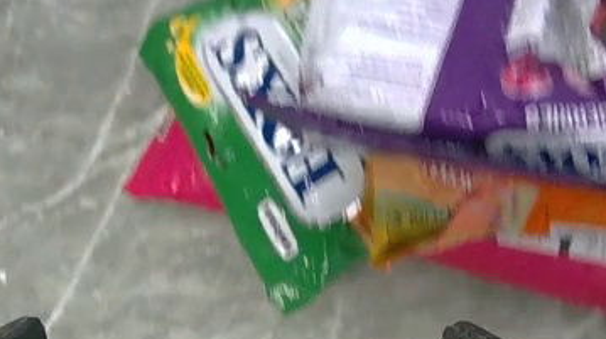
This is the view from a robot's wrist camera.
<question>If the green packet located at (x=287, y=189) were slid straight toward the purple packet located at (x=409, y=66), would it move right or left across the image?</question>
<answer>Right.</answer>
<question>Would the claim 'the green packet located at (x=287, y=189) sits to the left of the purple packet located at (x=409, y=66) from the camera's view' be a mistake?</question>
<answer>No.</answer>
<question>If objects in the photo were listed from top to bottom, which of the purple packet located at (x=409, y=66) or the green packet located at (x=287, y=189) would come later?</question>
<answer>The green packet.</answer>
